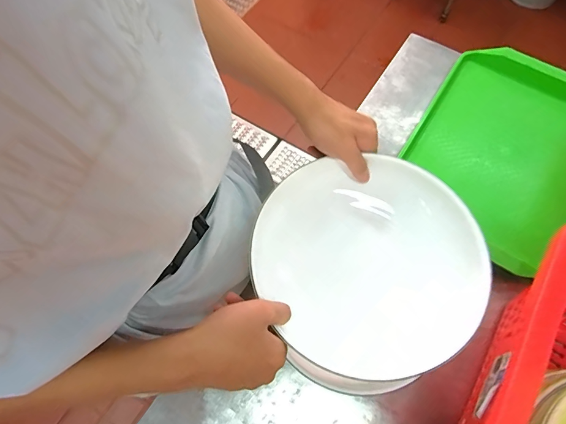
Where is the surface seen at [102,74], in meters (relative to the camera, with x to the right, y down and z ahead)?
(-0.102, -0.078, 0.206)

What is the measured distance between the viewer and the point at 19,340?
247mm

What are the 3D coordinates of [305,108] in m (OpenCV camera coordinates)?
(0.026, -0.115, 0.405)

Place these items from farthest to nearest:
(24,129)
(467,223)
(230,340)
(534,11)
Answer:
(534,11) > (467,223) > (230,340) > (24,129)

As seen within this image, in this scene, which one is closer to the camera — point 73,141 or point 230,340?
point 73,141

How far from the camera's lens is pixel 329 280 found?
44.7cm

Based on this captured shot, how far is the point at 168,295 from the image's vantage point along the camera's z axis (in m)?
0.34

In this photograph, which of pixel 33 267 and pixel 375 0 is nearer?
pixel 33 267

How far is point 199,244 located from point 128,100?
0.16m

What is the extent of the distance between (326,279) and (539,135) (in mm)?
551

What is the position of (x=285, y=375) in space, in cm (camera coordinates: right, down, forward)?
(0.4, 22.2, 49.4)

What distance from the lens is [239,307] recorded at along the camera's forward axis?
31.9 cm

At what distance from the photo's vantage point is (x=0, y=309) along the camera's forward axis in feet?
0.76

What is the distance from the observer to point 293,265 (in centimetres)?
45.5

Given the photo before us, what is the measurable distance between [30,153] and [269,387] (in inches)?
16.56

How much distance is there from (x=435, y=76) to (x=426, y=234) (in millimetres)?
427

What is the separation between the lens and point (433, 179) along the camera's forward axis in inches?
16.43

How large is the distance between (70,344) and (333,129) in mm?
316

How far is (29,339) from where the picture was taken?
250 mm

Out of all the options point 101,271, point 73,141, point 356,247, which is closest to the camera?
point 73,141

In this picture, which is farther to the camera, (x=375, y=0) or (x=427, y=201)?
(x=375, y=0)

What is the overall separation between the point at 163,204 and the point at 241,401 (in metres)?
0.34

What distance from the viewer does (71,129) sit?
0.675 ft
